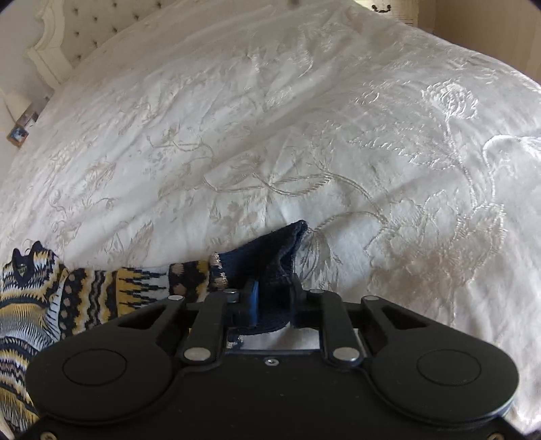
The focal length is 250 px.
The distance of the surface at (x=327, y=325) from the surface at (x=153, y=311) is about 2 inches.
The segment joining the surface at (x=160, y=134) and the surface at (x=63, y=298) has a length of 12 inches.
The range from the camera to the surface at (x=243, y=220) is 7 inches.
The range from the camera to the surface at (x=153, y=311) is 3 inches.
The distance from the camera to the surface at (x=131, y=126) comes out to 18 inches.
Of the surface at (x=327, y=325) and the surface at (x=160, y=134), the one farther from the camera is the surface at (x=160, y=134).
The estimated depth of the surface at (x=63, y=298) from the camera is 10 inches.
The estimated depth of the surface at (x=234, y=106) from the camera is 14 inches.
